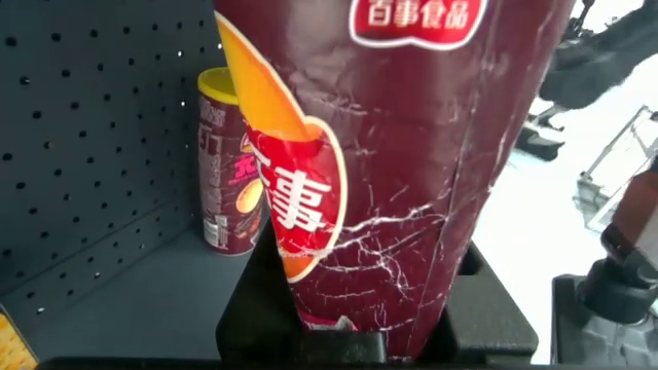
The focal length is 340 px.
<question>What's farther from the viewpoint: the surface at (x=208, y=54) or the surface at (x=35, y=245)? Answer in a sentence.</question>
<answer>Of the surface at (x=208, y=54) and the surface at (x=35, y=245), the camera is farther from the surface at (x=208, y=54).</answer>
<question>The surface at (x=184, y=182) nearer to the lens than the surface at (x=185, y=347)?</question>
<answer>Nope</answer>
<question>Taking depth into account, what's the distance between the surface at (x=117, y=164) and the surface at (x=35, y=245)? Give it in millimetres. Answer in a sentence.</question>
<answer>The surface at (x=35, y=245) lies at a distance from the surface at (x=117, y=164) of about 91 millimetres.</answer>
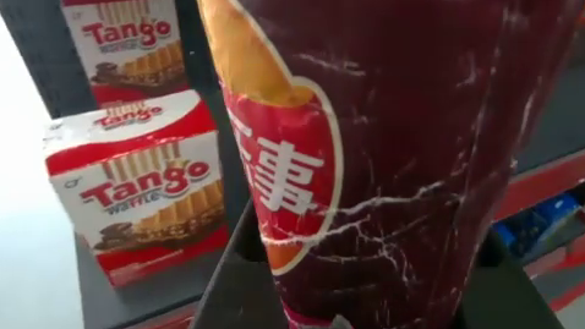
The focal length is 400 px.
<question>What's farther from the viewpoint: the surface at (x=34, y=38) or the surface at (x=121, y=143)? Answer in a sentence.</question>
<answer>Of the surface at (x=34, y=38) and the surface at (x=121, y=143), the camera is farther from the surface at (x=34, y=38).</answer>
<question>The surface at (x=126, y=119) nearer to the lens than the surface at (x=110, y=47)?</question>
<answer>Yep</answer>
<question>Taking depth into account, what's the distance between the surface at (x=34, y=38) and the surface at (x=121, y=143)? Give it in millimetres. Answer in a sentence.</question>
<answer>The surface at (x=121, y=143) lies at a distance from the surface at (x=34, y=38) of about 242 millimetres.</answer>
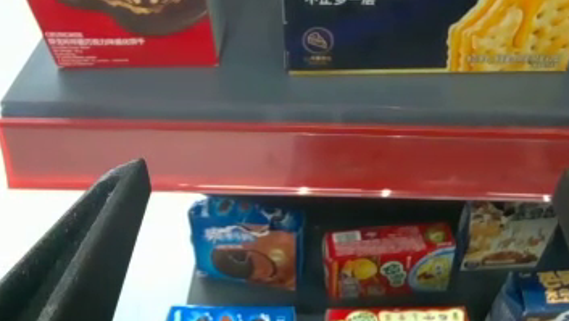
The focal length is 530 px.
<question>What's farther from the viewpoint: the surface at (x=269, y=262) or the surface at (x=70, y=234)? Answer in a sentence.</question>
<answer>Of the surface at (x=269, y=262) and the surface at (x=70, y=234), the camera is farther from the surface at (x=269, y=262).</answer>
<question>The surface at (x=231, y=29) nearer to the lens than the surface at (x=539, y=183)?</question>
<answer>Nope</answer>
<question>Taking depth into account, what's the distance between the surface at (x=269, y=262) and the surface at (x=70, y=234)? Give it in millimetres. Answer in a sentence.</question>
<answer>The surface at (x=70, y=234) lies at a distance from the surface at (x=269, y=262) of about 525 millimetres.</answer>
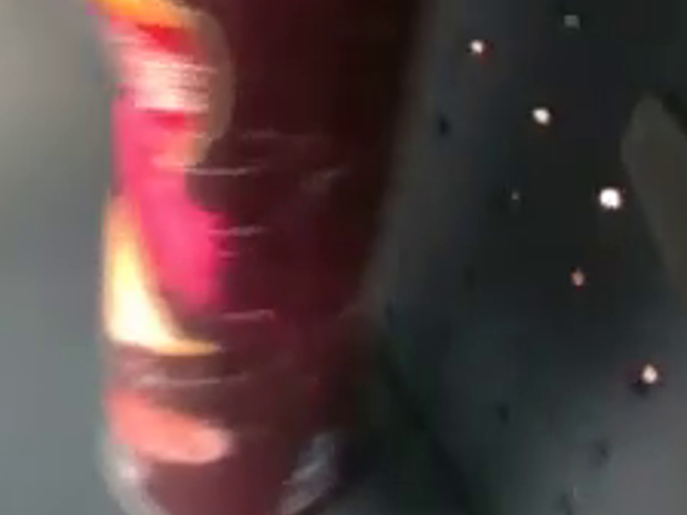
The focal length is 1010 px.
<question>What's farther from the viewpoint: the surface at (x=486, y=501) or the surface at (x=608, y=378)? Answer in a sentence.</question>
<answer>Of the surface at (x=486, y=501) and the surface at (x=608, y=378), the camera is farther from the surface at (x=486, y=501).</answer>
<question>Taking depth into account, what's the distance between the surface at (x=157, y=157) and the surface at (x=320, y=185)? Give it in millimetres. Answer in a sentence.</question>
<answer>The surface at (x=320, y=185) lies at a distance from the surface at (x=157, y=157) of about 29 millimetres.</answer>
